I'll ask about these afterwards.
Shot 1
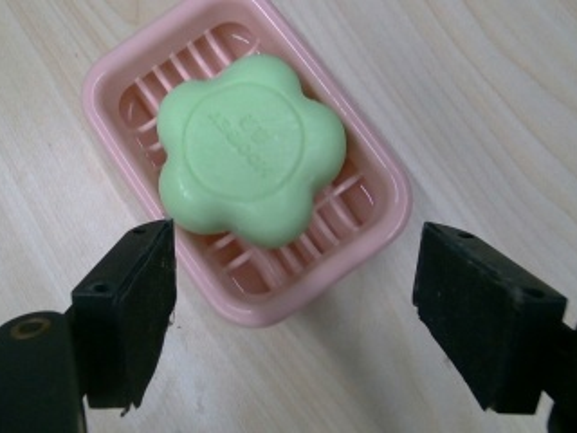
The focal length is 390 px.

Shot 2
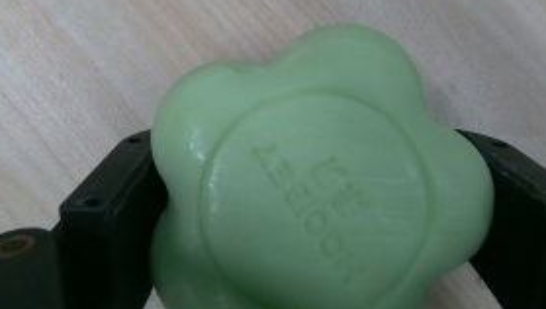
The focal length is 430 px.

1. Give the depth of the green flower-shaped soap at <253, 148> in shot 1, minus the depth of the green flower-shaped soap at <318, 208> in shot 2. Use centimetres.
6.0 cm
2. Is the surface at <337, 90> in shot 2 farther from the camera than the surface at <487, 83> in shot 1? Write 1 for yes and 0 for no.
0
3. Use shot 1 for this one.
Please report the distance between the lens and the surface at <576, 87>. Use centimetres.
18.1 cm
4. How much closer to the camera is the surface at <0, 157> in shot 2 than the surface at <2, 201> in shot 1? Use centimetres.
6.1 cm
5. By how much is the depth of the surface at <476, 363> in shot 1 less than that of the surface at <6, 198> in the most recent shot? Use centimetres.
3.2 cm
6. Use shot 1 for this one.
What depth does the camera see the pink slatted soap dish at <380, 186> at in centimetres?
14.6 cm
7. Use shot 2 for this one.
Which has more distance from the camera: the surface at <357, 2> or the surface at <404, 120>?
The surface at <357, 2>
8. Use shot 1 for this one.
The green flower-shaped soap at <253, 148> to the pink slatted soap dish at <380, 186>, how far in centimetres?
5.0 cm
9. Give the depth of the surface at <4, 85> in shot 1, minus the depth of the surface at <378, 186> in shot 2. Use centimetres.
11.1 cm
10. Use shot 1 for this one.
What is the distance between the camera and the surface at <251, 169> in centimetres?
12.4 cm
